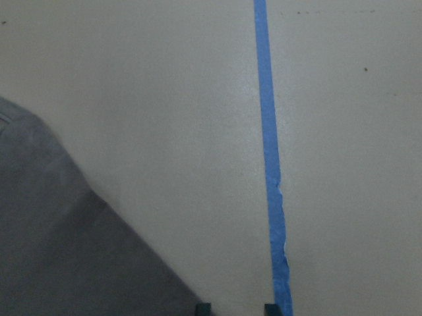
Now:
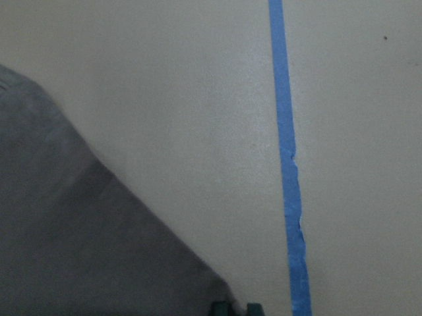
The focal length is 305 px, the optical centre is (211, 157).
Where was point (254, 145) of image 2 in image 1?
[242, 174]
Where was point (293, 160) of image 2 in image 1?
[278, 189]
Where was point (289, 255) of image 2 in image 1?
[274, 279]
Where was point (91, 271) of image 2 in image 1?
[89, 297]
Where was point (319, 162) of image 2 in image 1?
[302, 190]
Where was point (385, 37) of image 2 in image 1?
[365, 69]
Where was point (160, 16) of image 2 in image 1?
[154, 50]
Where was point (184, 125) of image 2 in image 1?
[177, 155]
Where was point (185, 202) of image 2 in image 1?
[177, 229]
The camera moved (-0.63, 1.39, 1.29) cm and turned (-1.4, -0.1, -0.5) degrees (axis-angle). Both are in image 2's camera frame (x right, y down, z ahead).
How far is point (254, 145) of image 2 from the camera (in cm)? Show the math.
In image 1: (242, 174)
Lens distortion: small
Without the rotation = (242, 174) rotated by (1.4, 0.1, 0.5) degrees = (242, 167)
Shift in y = 167 − 145 = 22 px
Pixels from centre = 167 − 157 = 10 px
Depth = (focal length × move down − pixels from centre × move ahead) / shift = (305 × 1.39 − 10 × 1.29) / 22 = (423.95 − 12.9) / 22 = 411.05 / 22 = 18.7 cm
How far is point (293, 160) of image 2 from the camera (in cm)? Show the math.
In image 1: (278, 189)
Lens distortion: small
Without the rotation = (278, 189) rotated by (1.4, 0.1, 0.5) degrees = (278, 182)
Shift in y = 182 − 160 = 22 px
Pixels from centre = 182 − 157 = 25 px
Depth = (focal length × move down − pixels from centre × move ahead) / shift = (305 × 1.39 − 25 × 1.29) / 22 = (423.95 − 32.25) / 22 = 391.7 / 22 = 17.8 cm
